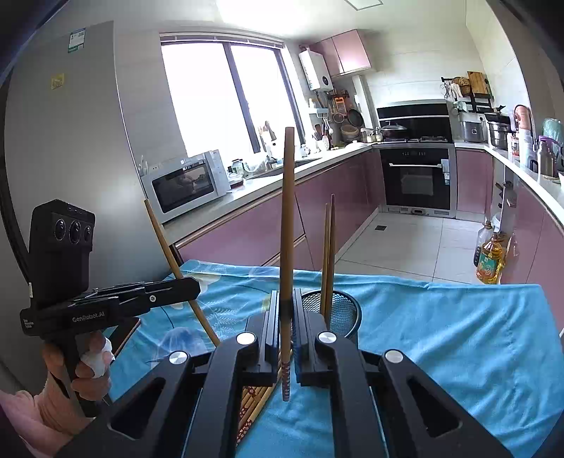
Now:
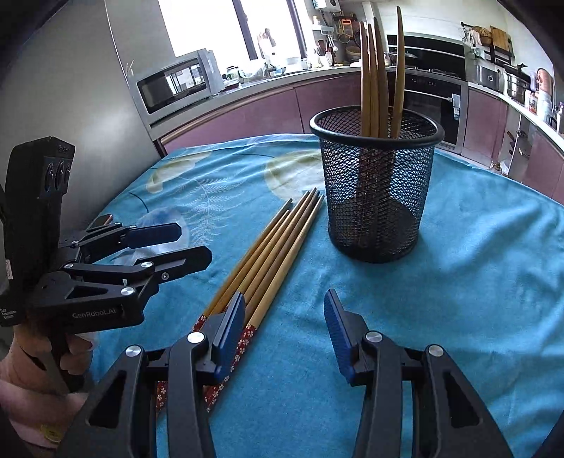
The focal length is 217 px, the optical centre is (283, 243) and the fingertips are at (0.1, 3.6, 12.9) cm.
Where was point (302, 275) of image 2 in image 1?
[280, 394]
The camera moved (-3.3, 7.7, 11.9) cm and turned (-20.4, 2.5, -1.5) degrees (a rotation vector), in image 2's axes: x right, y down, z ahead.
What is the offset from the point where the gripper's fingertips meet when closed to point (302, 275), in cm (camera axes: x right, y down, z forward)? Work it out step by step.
Same point in image 1: (280, 394)
Lens distortion: significant, but it mostly cancels in the depth
Without the rotation = (280, 394) rotated by (20.4, -2.5, 1.5) degrees = (269, 299)
Disparity in x = 269 - 302 = -33 px
Pixels from centre = 269 - 283 = -14 px
Depth = (focal length × move right - pixels from centre × move ahead) / disparity = (217 × (-3.3) - (-14) × 11.9) / (-33) = (-716.1 - (-166.6)) / (-33) = -549.5 / (-33) = 16.7 cm
Right of the camera = (x - centre x) × depth / focal length = (302 - 283) × 16.7 / 217 = 1.5 cm
Down from the camera = (y - centre y) × depth / focal length = (275 - 243) × 16.7 / 217 = 2.5 cm
From the fingertips = (right, down, depth) - fingertips = (1.5, 2.5, 16.7) - (0.1, 3.6, 12.9) = (1.4, -1.1, 3.8) cm
Between the fingers? no
